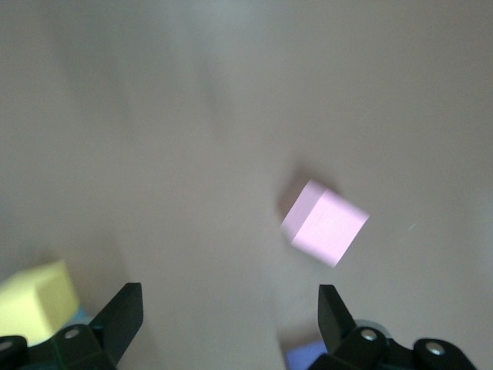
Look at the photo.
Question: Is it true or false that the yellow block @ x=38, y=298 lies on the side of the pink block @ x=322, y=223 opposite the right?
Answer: true

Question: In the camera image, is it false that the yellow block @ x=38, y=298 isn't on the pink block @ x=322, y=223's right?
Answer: no

